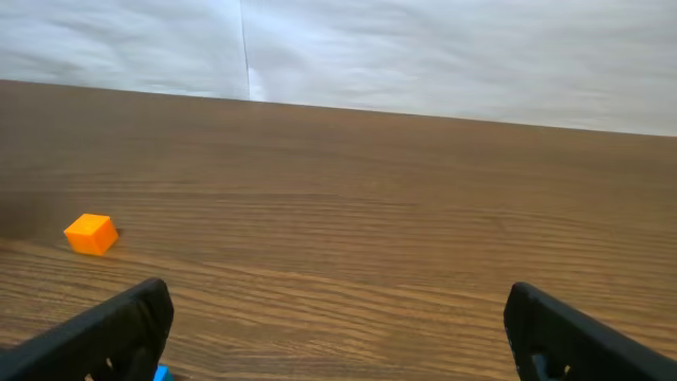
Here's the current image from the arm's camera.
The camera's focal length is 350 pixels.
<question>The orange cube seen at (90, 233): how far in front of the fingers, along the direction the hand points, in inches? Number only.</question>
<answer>6.9</answer>
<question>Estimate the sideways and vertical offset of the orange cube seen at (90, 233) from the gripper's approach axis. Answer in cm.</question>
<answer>22.3 to the left and 10.2 down</answer>
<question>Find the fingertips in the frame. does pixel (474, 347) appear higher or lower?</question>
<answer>lower</answer>
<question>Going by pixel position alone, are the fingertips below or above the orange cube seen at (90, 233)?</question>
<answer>below</answer>
